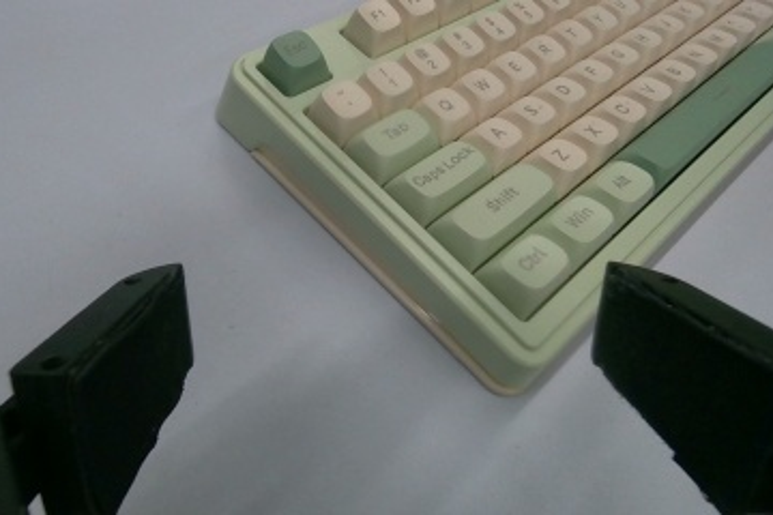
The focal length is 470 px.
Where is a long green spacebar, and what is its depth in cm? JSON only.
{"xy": [677, 138], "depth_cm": 15.9}
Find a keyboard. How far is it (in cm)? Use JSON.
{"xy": [505, 140], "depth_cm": 14.9}
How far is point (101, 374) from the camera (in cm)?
6.3
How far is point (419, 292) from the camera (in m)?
0.137
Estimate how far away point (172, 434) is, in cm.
12.3
